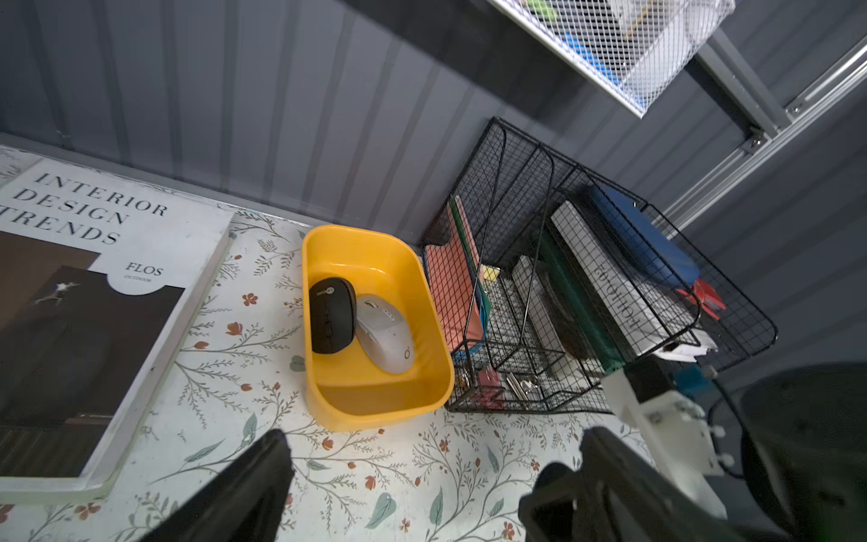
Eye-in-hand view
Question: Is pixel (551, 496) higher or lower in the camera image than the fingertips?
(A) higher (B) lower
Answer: B

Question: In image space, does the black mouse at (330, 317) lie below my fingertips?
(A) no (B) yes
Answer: A

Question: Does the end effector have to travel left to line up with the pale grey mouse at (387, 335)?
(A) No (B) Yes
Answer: B

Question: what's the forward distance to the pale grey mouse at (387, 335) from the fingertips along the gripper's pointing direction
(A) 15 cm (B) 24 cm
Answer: B

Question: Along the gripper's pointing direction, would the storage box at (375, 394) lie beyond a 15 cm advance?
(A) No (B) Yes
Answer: B

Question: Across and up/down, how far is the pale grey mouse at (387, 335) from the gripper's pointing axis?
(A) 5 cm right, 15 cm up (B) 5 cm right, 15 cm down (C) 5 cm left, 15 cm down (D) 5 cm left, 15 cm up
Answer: C

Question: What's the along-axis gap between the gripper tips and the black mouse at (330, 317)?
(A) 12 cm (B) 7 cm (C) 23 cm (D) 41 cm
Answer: C

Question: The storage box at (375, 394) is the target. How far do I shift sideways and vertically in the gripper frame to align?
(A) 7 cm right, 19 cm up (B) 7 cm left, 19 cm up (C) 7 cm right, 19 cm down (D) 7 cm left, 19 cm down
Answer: D

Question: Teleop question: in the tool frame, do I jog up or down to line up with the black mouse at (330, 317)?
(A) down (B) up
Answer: A

